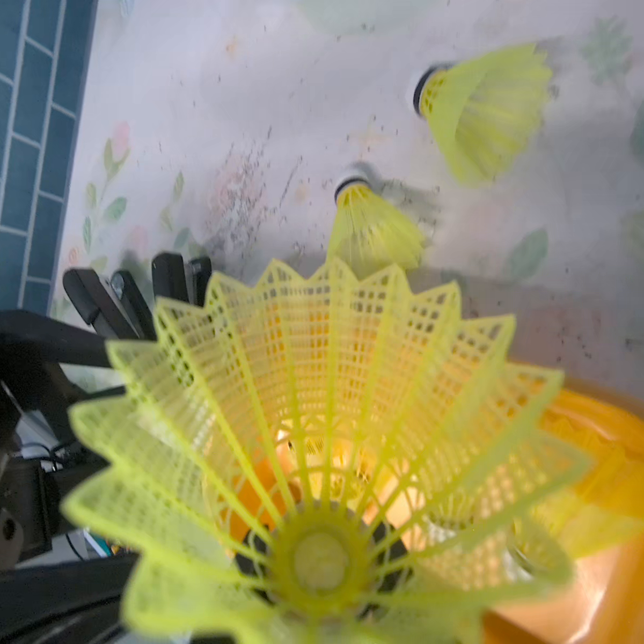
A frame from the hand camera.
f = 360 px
- Could you tell me whether the partly hidden shuttlecock near (480, 99) would fit into a gap 10 centimeters wide?
= yes
- For this image, determine the depth of the partly hidden shuttlecock near (480, 99). Use centimetres.
= 21
